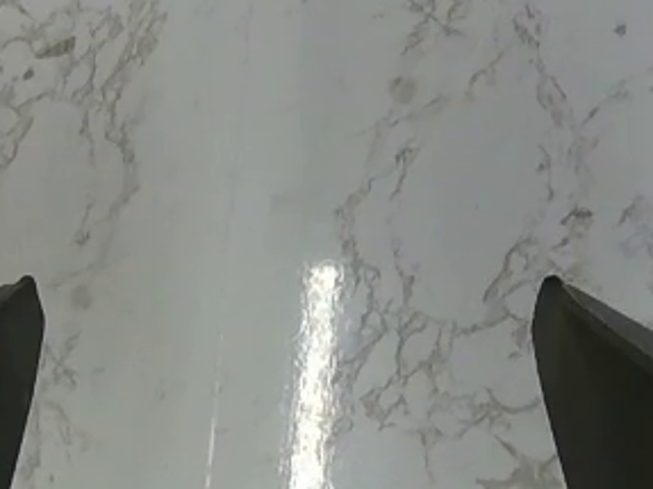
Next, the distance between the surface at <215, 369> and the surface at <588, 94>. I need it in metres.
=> Approximately 0.212 metres.
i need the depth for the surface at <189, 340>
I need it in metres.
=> Approximately 0.433 metres.
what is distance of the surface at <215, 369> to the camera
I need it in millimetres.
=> Approximately 428 millimetres.
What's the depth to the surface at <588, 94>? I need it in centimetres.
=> Approximately 38.0 centimetres.
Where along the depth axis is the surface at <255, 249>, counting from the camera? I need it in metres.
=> Approximately 0.425 metres.
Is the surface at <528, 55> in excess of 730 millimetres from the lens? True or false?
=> False.
